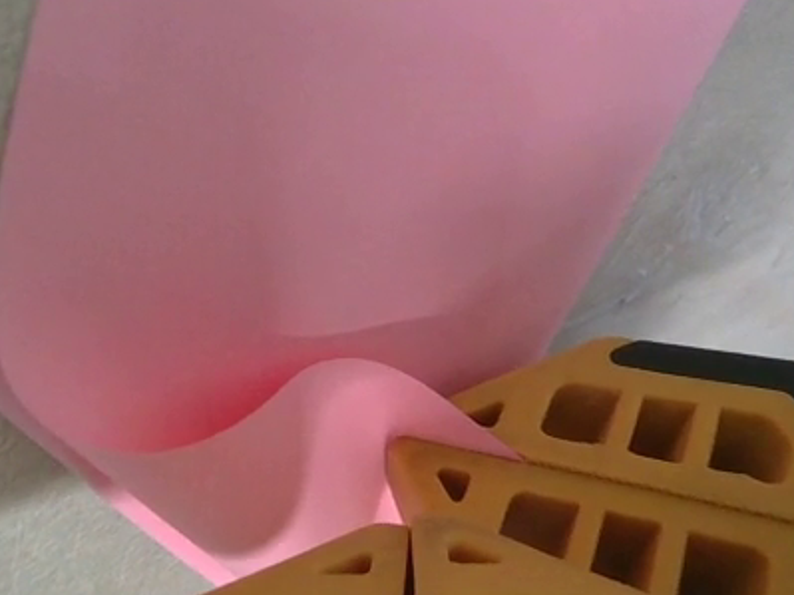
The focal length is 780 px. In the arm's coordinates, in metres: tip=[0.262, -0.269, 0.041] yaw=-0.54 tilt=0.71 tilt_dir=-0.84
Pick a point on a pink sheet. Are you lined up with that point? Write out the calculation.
Pink sheet: at (369, 58)
Where the gripper would land if lowered vertically: (301, 437)
Gap right in the image ≈ 0.015 m
Gap up in the image ≈ 0.050 m
Image right, in the arm's axes = (cos(yaw), sin(yaw)) = (cos(-0.54), sin(-0.54)) = (0.858, -0.514)
Image up, in the arm's axes = (-sin(yaw), cos(yaw)) = (0.514, 0.858)
Move = gap right * image right + gap up * image up = 0.015 * (0.858, -0.514) + 0.050 * (0.514, 0.858) = (0.039, 0.035) m
Target = tip + move = (0.262, -0.269) + (0.039, 0.035) = (0.301, -0.234) m
Length of the move = sqrt(0.039^2 + 0.035^2) = 0.052 m
Lined up (within 0.02 m)? 0.052 >= 0.02, so no
